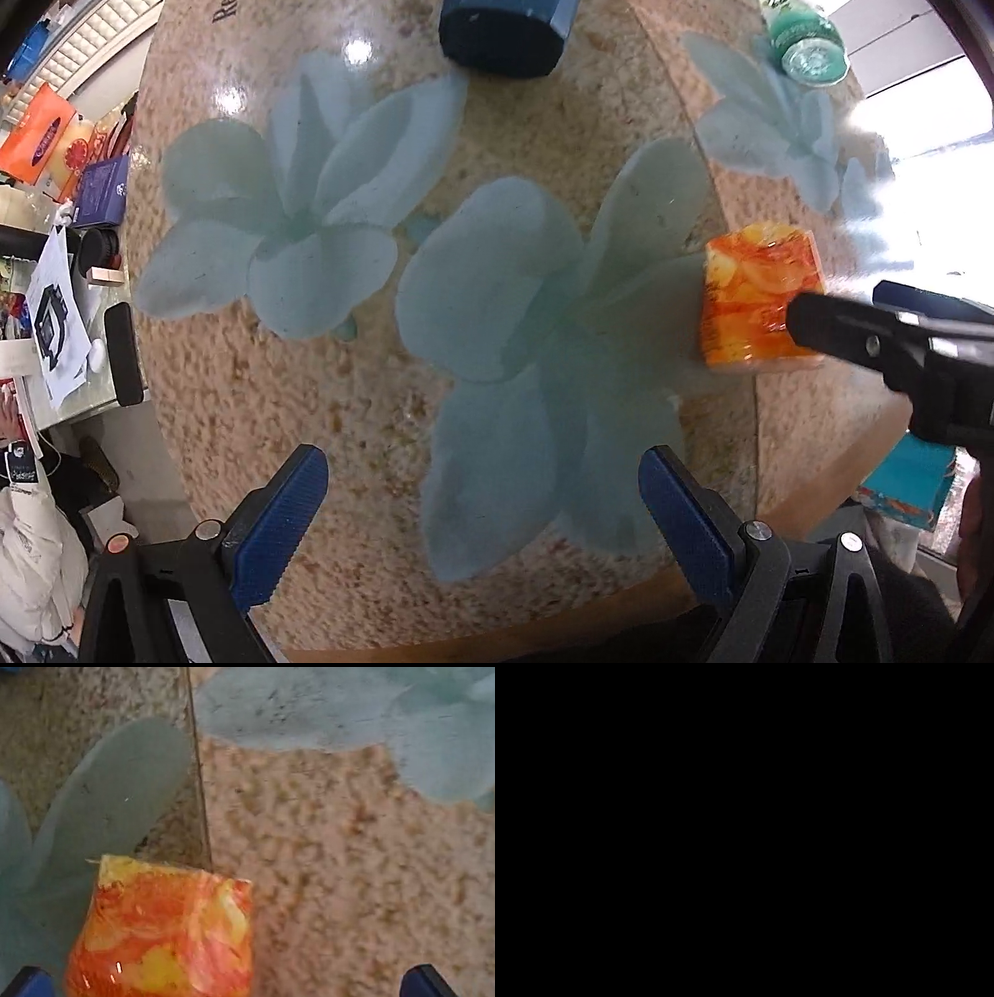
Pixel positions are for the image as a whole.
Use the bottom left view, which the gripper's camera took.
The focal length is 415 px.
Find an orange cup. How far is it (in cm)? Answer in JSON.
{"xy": [159, 965], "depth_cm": 11.7}
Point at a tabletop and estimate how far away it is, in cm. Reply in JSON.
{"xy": [360, 829], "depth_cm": 16.7}
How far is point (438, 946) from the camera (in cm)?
16.4
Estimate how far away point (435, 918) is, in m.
0.164
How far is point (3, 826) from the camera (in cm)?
19.0
